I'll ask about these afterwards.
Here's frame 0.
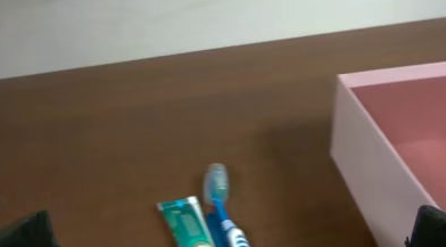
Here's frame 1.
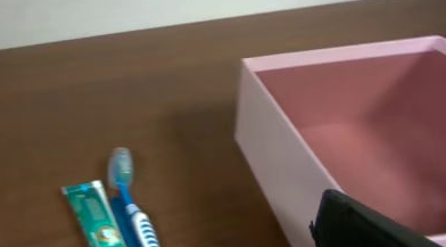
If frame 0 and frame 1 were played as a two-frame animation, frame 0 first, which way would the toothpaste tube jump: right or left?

left

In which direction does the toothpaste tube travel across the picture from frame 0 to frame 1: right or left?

left

